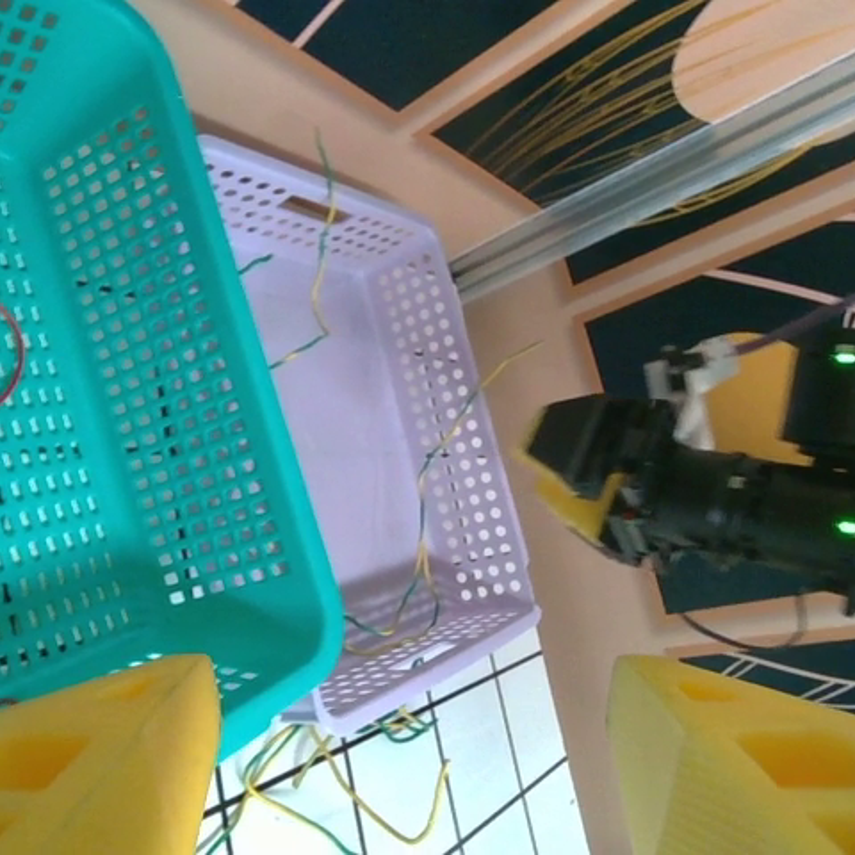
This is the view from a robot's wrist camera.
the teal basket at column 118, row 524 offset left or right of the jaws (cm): 15 to the left
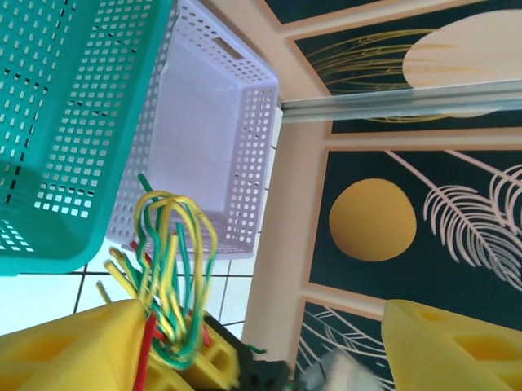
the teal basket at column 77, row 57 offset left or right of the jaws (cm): 21 to the left
